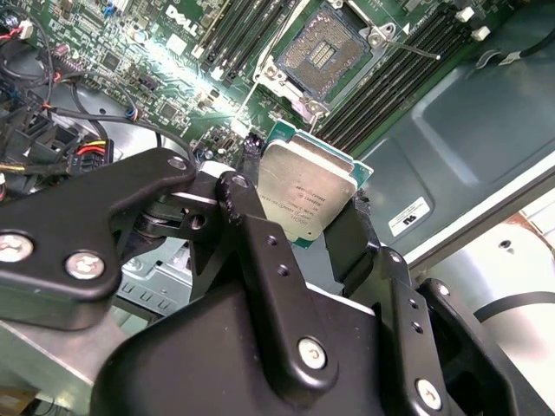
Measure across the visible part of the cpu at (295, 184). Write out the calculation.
Physical size ≈ 4.1 cm
Endpoints: (259, 164), (341, 210)
Size in the image = √((341 - 259)² + (210 - 164)²) = 94 px
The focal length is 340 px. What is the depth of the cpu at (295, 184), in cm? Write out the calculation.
Distance = focal length · physical size / size in the image = 340 · 4.1 / 94 = 14.8 cm
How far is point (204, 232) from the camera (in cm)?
11.4
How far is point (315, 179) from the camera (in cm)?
14.0
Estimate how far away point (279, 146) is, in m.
0.136
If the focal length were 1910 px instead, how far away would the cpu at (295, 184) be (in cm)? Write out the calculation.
Distance = focal length · physical size / size in the image = 1910 · 4.1 / 94 = 83.3 cm
